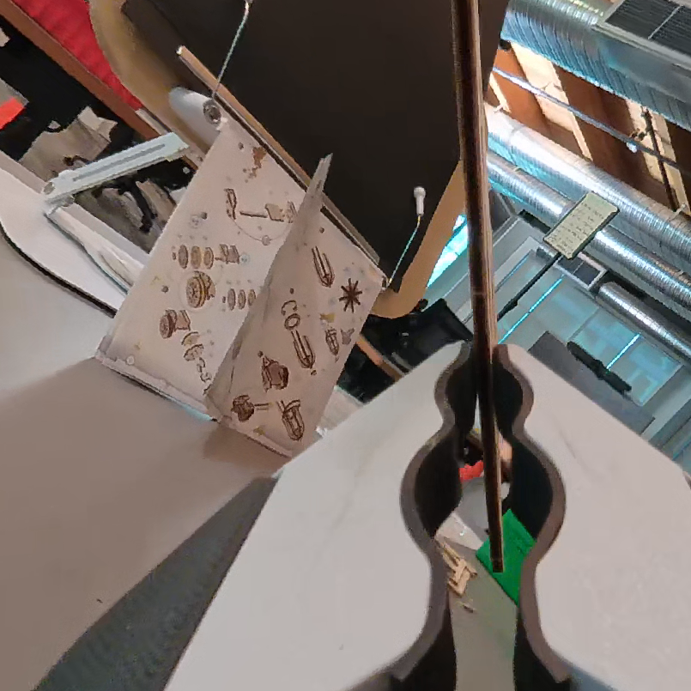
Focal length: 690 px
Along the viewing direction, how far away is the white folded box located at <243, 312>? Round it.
47 cm

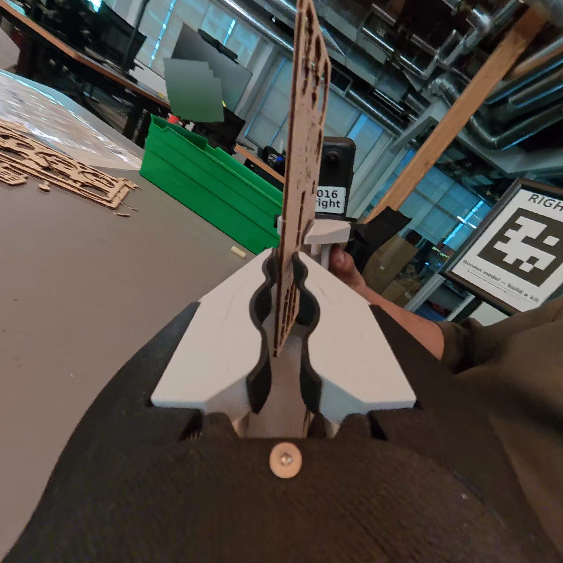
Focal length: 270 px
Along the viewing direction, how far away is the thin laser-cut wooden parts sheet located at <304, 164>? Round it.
14 cm

